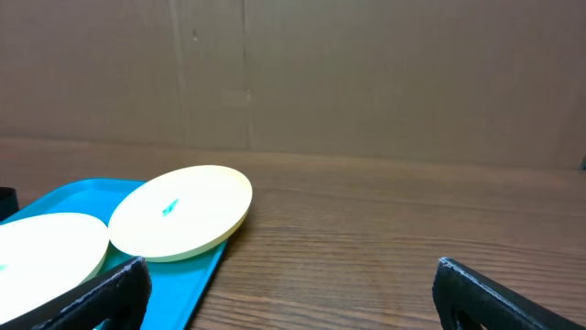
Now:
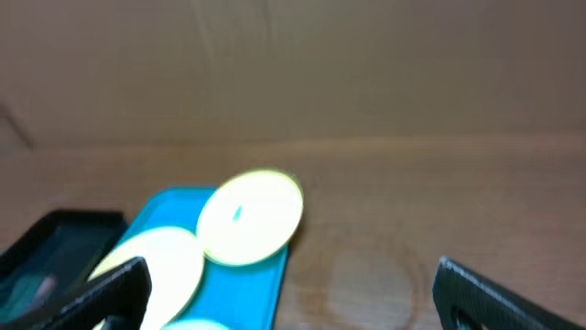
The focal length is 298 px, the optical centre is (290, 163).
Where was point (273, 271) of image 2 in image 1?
[200, 273]
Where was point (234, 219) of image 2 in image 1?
[164, 212]
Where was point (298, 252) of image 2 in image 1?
[236, 254]
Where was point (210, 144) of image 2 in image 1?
[156, 146]
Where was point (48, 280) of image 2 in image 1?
out of view
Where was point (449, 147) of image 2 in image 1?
[415, 170]
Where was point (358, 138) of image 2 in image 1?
[322, 156]
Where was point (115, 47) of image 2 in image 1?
[69, 20]
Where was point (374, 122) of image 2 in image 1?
[339, 140]
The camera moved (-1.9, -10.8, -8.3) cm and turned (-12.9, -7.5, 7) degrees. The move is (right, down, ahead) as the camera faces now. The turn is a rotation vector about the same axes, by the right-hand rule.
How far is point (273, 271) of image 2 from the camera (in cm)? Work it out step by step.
Same point in image 1: (200, 273)
Lens distortion: small
Corrected for the turn = (200, 273) rotated by (12.9, 7.5, -7) degrees = (254, 207)
Shift in y = 207 − 271 = -64 px
Pixels from centre = 207 − 163 = 44 px
Depth = (focal length × move down − pixels from centre × move ahead) / shift = (298 × (-10.8) − 44 × (-8.3)) / (-64) = (-3218.4 − (-365.2)) / (-64) = -2853.2 / (-64) = 44.6 cm
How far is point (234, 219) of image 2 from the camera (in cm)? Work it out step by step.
Same point in image 1: (164, 212)
Lens distortion: small
Corrected for the turn = (164, 212) rotated by (12.9, 7.5, -7) degrees = (212, 156)
Shift in y = 156 − 219 = -63 px
Pixels from centre = 156 − 163 = -7 px
Depth = (focal length × move down − pixels from centre × move ahead) / shift = (298 × (-10.8) − (-7) × (-8.3)) / (-63) = (-3218.4 − 58.1) / (-63) = -3276.5 / (-63) = 52.0 cm
